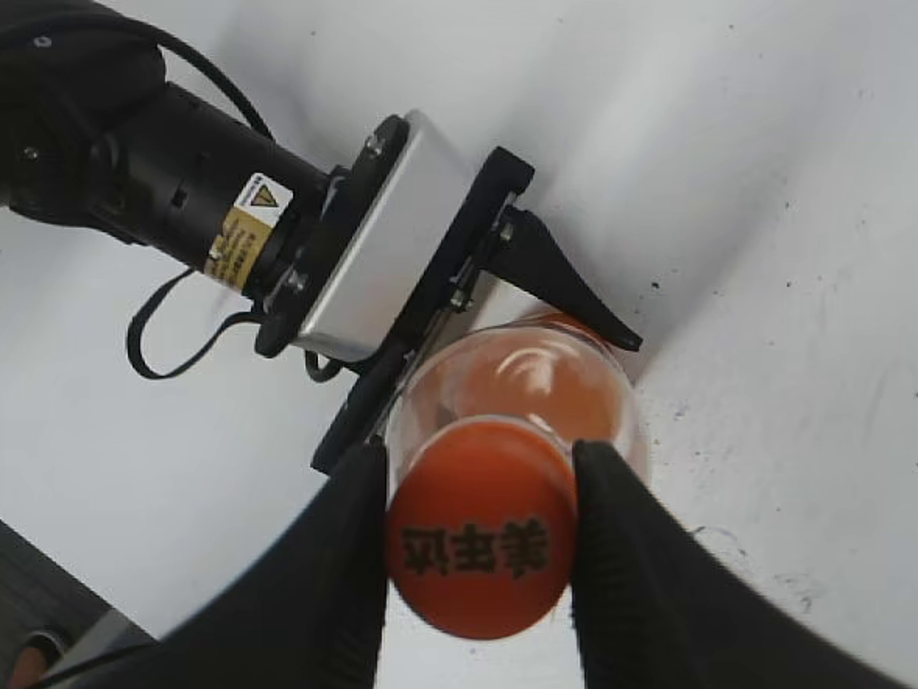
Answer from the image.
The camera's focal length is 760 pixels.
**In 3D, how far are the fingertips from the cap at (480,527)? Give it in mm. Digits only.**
18

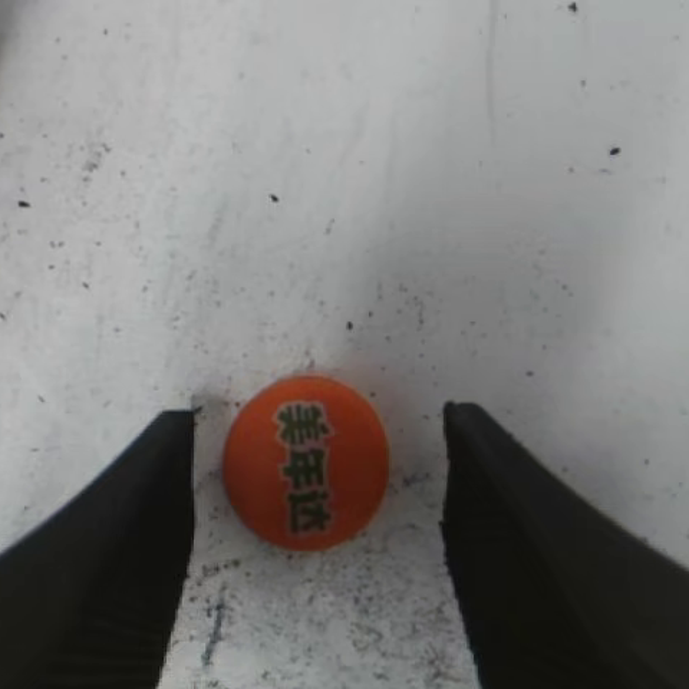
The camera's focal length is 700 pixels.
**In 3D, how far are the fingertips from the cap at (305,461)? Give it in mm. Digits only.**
4

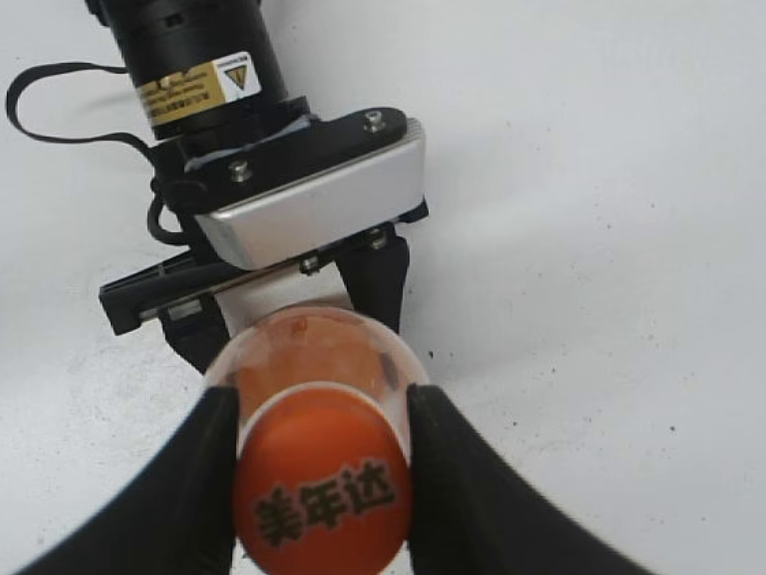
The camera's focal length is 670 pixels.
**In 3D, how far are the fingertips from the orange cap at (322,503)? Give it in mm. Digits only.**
24

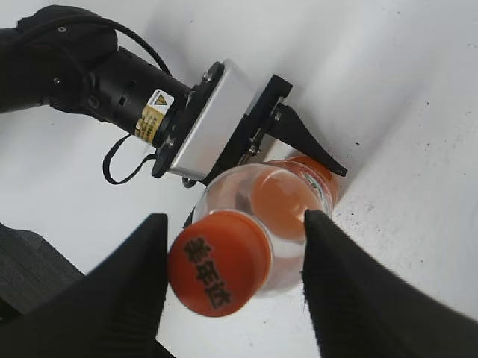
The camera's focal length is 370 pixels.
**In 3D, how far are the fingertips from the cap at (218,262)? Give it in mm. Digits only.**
17

